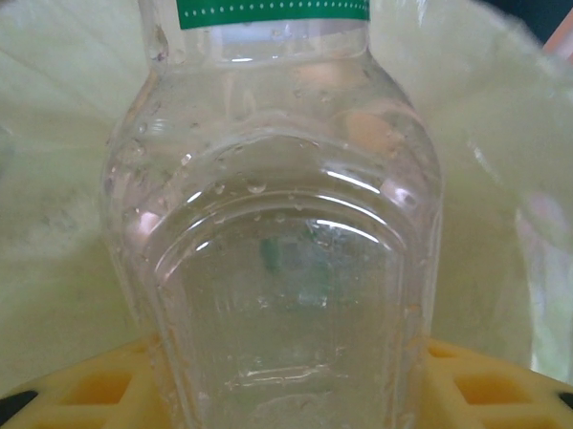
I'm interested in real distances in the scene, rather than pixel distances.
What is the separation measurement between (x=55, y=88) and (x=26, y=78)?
1.3 centimetres

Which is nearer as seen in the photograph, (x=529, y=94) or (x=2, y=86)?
(x=529, y=94)

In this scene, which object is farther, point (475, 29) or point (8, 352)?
point (8, 352)

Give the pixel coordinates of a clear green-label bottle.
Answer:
[278, 223]

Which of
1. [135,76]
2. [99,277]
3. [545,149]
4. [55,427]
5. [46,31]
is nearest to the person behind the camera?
[55,427]

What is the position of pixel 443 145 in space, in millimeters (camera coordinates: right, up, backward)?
(75, 33, -180)

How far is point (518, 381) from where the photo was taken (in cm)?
6.7

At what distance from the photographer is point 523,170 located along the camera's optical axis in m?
0.145

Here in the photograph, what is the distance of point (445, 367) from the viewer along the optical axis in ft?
0.236

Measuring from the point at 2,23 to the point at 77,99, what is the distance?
0.043m

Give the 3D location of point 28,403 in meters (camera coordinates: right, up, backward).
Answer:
(-0.042, -0.030, -0.060)

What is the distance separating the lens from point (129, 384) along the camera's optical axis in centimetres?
6.7

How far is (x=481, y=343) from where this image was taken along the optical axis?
188 millimetres

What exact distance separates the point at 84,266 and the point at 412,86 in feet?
0.696

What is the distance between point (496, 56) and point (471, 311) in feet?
0.408

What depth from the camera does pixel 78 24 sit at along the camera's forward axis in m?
0.162

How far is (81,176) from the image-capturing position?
0.703ft

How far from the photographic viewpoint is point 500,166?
0.155 meters
